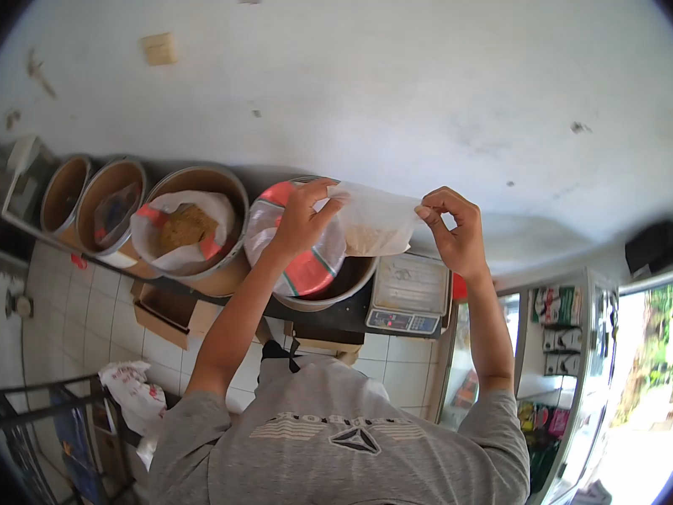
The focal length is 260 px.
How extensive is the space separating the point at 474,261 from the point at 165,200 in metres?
0.781

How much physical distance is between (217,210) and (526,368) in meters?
1.267

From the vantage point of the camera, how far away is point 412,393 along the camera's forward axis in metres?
1.438

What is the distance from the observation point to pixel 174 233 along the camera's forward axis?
0.773 m

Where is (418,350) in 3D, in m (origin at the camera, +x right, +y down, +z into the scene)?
(0.511, 0.621, 1.496)

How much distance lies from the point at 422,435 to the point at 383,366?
127.5cm

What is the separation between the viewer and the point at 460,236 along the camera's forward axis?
0.288 metres

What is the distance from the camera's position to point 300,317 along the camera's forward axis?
1076mm

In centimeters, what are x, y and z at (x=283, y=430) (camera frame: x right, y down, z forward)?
(-5.9, 19.2, 22.8)

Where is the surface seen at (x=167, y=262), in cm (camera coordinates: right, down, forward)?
(-46.5, 2.7, 60.2)

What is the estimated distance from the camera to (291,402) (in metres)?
0.307

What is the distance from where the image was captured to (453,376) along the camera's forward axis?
1294 millimetres

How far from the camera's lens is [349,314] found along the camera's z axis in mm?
1099

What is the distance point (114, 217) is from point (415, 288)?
4.521 ft

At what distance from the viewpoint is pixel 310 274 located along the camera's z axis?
658 millimetres

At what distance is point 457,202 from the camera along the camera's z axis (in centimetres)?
28.0
